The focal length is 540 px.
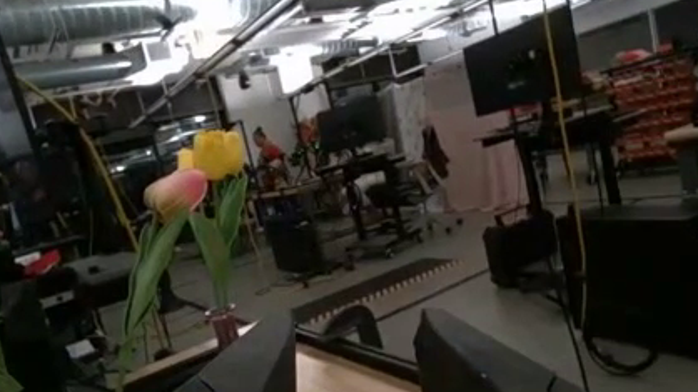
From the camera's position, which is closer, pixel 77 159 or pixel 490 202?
pixel 77 159

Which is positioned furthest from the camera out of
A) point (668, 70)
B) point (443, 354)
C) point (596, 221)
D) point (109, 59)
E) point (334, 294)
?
point (109, 59)

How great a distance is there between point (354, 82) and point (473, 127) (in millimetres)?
1299

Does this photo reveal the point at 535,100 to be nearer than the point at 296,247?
Yes

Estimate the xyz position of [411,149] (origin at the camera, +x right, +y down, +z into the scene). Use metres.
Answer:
(0.608, -0.454, 5.475)

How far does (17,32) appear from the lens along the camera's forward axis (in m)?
4.086

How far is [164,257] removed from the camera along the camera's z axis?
358 millimetres

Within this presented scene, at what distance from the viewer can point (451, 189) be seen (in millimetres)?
5651

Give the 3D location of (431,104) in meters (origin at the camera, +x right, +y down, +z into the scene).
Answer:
(0.834, -0.932, 5.710)

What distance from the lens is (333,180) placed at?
17.224ft

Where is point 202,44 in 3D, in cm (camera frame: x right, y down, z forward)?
(-147.6, -152.2, 546.5)

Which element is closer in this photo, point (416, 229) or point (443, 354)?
point (443, 354)

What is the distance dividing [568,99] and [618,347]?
1.120 metres

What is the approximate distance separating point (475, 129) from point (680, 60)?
1741 millimetres

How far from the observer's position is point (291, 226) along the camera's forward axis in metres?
5.061

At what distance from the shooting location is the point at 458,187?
5.621 metres

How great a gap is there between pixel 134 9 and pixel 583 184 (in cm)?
370.3

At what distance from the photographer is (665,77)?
15.088 ft

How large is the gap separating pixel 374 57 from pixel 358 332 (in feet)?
17.389

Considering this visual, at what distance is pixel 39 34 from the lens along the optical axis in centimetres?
419.9

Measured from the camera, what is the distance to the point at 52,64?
4.967 metres

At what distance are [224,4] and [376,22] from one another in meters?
1.723

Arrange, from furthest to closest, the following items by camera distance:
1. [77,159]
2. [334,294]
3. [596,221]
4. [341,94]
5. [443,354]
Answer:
[341,94], [334,294], [596,221], [77,159], [443,354]
